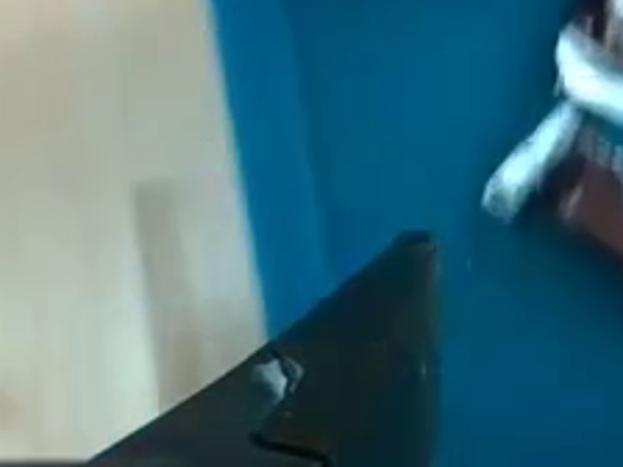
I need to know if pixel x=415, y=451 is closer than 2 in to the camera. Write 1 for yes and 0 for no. 0
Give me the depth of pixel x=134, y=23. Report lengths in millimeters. I'd say 240 mm.
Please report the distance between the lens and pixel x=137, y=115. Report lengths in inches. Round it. 9 in or so.
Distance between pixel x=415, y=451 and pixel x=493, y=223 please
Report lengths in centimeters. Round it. I'd say 15 cm.
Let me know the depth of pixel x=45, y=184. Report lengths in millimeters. It's roughly 239 mm from the lens.
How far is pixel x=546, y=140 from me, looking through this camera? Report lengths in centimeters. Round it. 22 cm from the camera.
